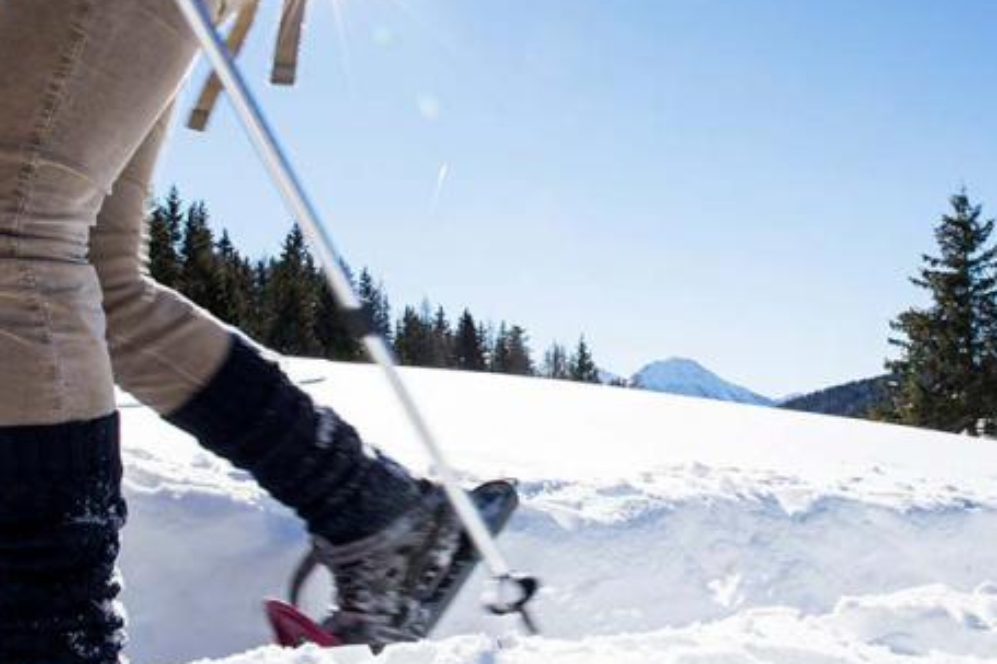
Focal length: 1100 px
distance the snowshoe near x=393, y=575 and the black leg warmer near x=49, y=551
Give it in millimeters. ~360 mm
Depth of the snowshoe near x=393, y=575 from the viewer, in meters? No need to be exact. ~1.27 m
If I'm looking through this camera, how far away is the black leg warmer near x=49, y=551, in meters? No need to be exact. ~1.14 m
